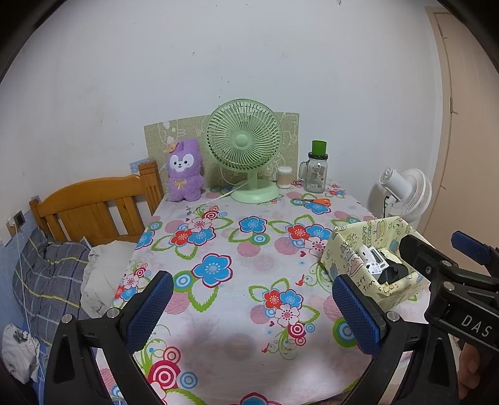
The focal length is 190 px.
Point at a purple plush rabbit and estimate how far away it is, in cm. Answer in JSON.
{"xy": [185, 169], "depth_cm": 60.3}
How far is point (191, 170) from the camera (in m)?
0.610
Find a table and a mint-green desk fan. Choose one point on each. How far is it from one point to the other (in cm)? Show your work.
Table: at (231, 314), depth ≈ 28.5 cm
Mint-green desk fan: at (245, 146), depth ≈ 48.1 cm
Offset in the image plane ≈ 34.7 cm
Depth offset = 48.1 − 28.5 = 19.6 cm
Total distance = √(offset in the image plane² + depth offset²) = √(34.7² + 19.6²) = 39.9 cm
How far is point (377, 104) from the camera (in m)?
0.630
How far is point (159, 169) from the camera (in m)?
0.678
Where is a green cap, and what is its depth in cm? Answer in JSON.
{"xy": [319, 148], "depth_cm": 59.0}
